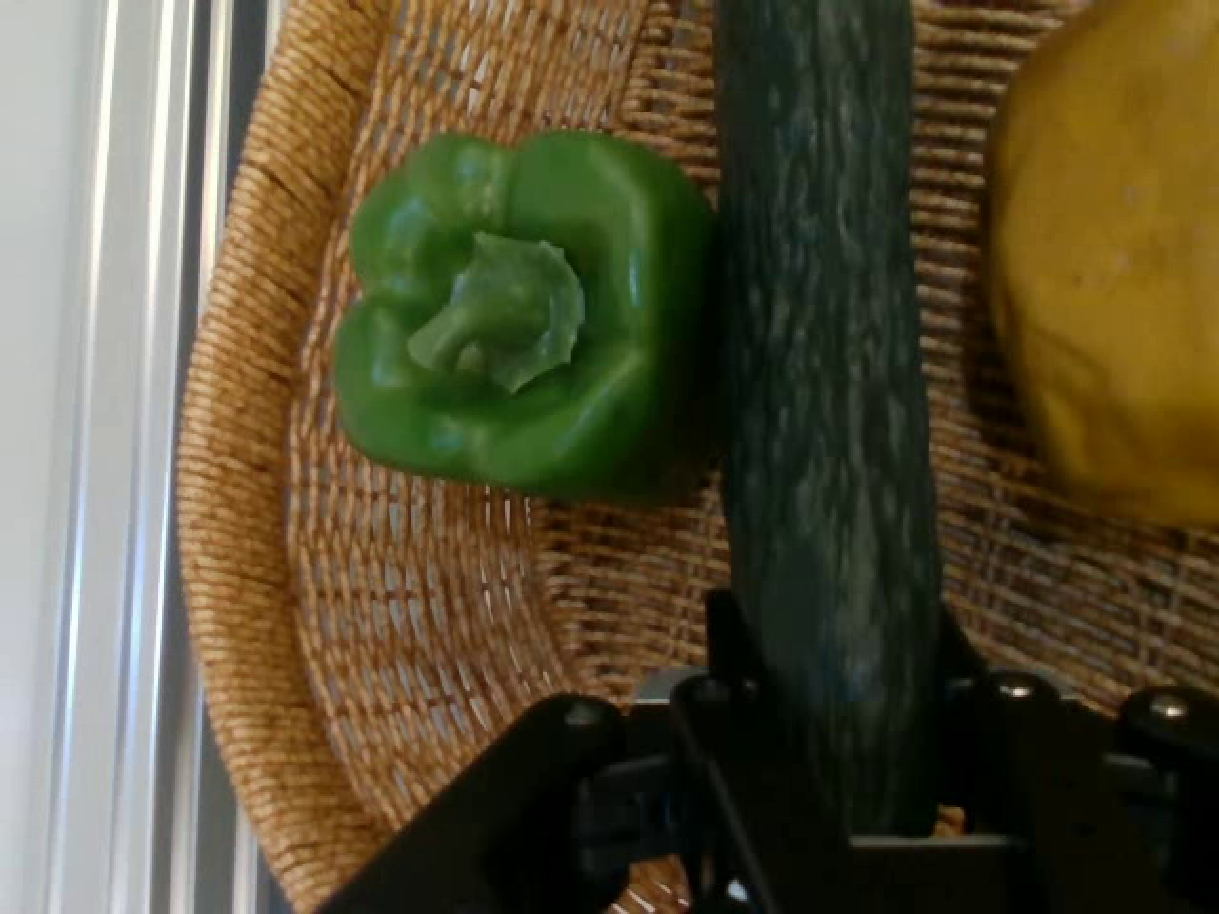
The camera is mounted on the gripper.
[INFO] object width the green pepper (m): 0.064
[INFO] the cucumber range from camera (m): 0.147
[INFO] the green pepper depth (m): 0.203
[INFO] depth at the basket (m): 0.265
